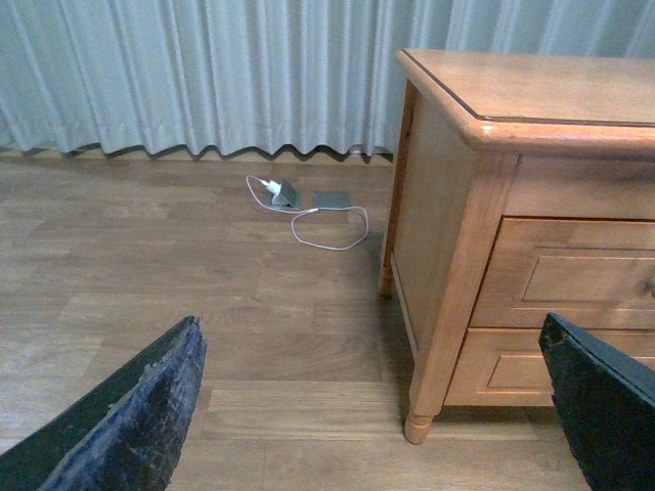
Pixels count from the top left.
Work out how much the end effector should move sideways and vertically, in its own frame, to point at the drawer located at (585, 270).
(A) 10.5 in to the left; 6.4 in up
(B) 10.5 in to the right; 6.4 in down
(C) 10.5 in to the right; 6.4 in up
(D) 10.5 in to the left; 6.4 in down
B
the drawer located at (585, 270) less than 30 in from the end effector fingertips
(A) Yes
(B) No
A
